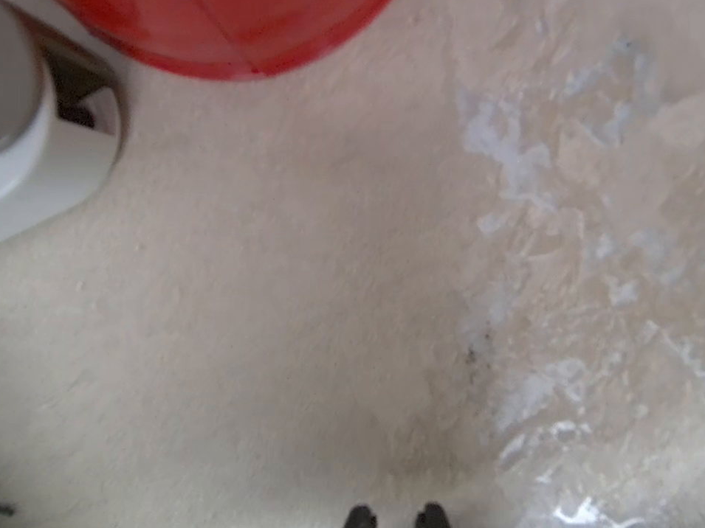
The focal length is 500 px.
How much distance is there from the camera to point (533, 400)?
0.354ft

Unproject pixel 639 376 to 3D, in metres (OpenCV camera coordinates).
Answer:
(0.064, 0.023, 0.106)

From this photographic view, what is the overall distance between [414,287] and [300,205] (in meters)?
0.03

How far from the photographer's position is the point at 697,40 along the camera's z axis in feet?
0.34

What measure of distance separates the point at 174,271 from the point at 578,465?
9.9 cm

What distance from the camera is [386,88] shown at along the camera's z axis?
0.11 metres

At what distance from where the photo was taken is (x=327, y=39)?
10.4cm

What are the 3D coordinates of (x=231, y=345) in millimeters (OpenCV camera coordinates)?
(-26, 17, 113)

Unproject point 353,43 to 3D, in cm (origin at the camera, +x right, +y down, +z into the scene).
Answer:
(0.1, -4.5, 10.9)

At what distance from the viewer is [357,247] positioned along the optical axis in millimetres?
110

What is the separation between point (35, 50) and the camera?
0.09 metres

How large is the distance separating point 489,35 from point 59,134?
8.7 centimetres

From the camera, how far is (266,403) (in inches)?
4.46

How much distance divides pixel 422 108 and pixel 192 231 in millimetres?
57

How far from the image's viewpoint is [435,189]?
0.357 ft

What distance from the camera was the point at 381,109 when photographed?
109mm

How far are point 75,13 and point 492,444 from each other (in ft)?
0.38
